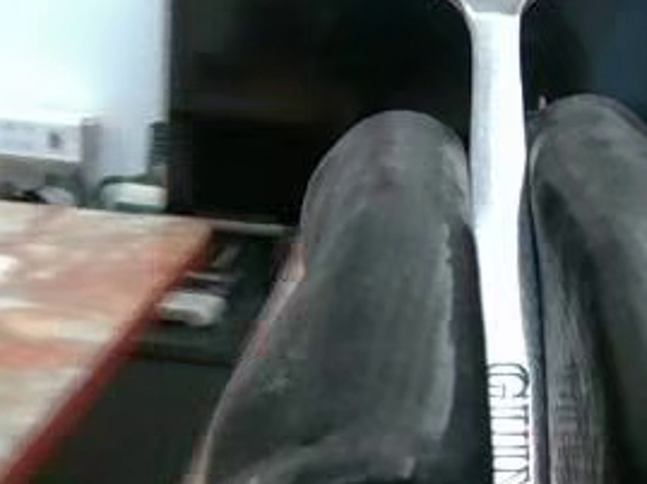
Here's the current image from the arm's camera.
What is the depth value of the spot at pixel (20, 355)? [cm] approximately 56.9 centimetres
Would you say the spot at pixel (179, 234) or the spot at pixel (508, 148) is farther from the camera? the spot at pixel (179, 234)
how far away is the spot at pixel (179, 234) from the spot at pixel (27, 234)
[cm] approximately 11.9 centimetres
